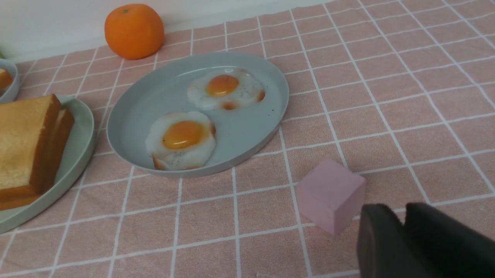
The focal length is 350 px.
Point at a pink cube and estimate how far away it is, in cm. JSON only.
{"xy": [328, 193], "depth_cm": 23.2}
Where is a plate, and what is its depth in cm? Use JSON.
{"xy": [77, 154], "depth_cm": 35.6}
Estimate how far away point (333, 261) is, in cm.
23.6
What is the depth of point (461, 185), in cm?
25.9
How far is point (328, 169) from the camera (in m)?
0.245
